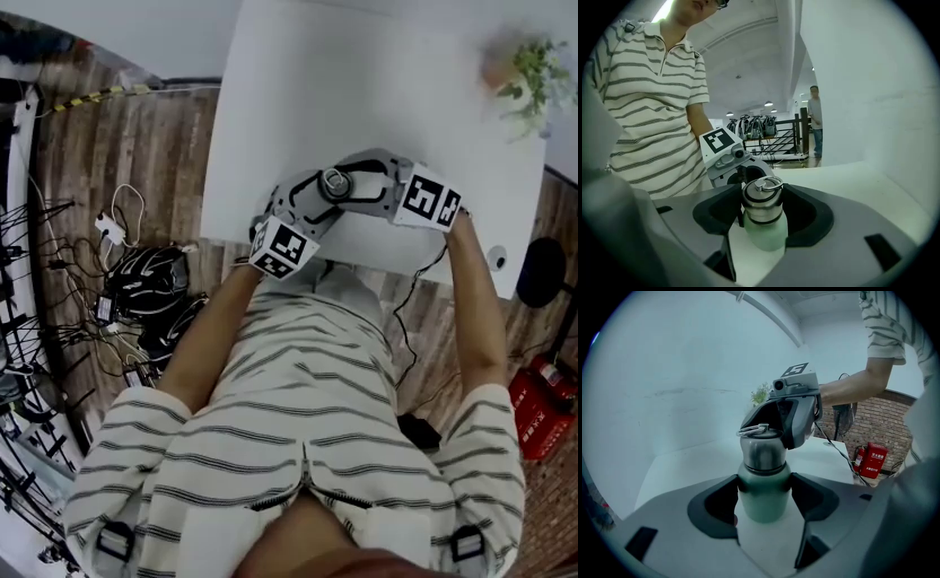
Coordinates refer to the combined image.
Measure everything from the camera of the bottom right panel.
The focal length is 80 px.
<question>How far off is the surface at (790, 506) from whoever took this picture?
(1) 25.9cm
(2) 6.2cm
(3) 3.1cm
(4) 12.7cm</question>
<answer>4</answer>
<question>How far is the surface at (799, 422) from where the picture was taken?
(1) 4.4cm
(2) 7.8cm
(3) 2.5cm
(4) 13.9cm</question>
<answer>2</answer>
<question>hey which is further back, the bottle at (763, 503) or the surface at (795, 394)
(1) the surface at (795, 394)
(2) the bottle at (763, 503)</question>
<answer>1</answer>
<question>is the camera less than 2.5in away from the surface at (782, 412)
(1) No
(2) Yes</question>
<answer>1</answer>
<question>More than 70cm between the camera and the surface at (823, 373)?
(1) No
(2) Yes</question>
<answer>2</answer>
